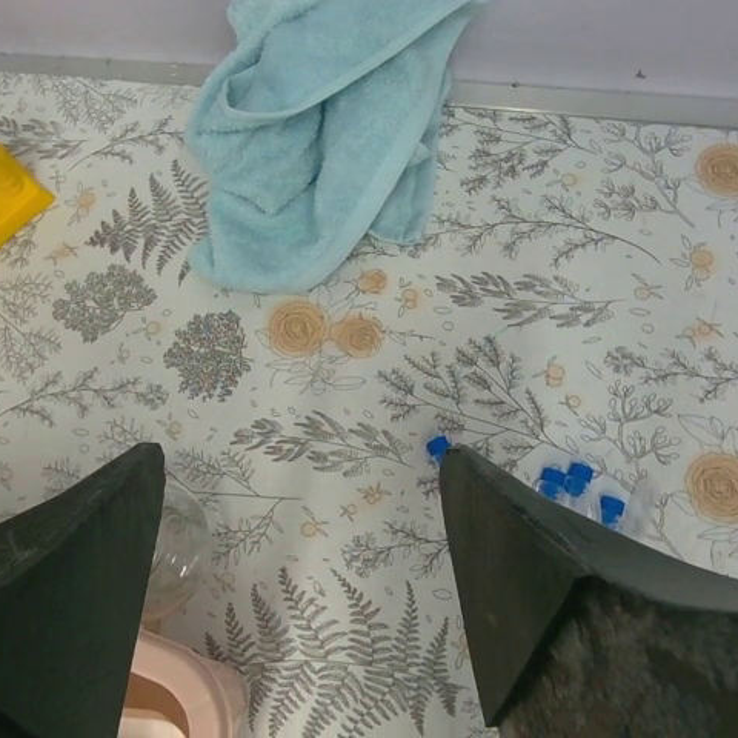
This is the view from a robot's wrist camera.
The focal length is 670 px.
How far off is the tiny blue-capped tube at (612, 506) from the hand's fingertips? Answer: 27.6 centimetres.
